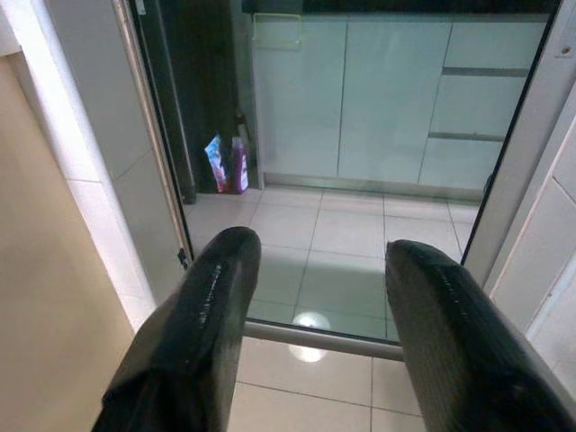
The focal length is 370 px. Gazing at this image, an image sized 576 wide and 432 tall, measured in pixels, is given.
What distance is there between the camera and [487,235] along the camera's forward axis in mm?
651

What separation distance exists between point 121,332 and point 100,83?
1.739 ft

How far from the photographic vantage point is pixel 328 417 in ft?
2.72

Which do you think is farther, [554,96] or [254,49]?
[254,49]

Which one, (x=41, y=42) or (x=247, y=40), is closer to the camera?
(x=41, y=42)

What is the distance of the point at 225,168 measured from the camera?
4.655ft

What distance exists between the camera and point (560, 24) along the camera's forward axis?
45.3 centimetres

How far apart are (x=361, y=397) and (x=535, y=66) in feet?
2.48

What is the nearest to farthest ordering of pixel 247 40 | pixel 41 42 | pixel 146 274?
pixel 41 42
pixel 146 274
pixel 247 40

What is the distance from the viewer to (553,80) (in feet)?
1.60

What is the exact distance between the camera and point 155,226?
72.9 cm

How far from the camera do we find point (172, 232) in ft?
2.58

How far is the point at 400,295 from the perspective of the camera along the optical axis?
0.09 meters

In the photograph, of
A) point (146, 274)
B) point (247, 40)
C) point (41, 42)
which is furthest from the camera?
point (247, 40)

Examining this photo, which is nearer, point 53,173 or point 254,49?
point 53,173

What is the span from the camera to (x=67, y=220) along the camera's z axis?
618mm

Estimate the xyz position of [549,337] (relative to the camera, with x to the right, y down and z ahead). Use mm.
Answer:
(425, 196, 583)

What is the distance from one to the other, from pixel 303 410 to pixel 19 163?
751 mm

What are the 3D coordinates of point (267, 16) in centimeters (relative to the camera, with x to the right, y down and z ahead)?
(-7.1, -64.4, 115.1)

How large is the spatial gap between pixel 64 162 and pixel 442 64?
3.484ft

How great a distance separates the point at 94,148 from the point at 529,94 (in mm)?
651

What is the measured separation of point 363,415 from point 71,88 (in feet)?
2.83

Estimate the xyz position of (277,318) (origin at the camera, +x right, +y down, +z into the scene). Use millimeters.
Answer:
(-34, 283, 1008)
